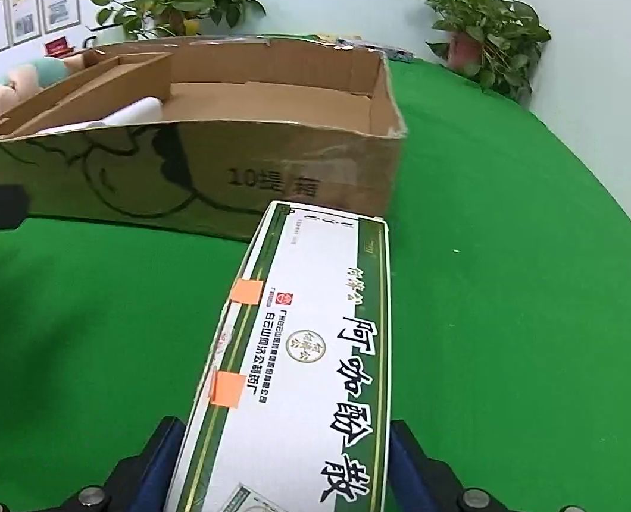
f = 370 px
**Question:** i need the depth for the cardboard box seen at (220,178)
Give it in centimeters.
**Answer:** 18.6 cm

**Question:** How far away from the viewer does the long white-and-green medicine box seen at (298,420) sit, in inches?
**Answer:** 3.9 in

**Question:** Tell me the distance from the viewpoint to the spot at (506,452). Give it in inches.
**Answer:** 5.2 in

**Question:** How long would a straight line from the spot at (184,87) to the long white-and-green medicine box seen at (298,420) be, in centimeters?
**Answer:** 49.2 cm

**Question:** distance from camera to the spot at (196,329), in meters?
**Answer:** 0.163 m

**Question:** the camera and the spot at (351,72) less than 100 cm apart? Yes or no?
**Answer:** yes

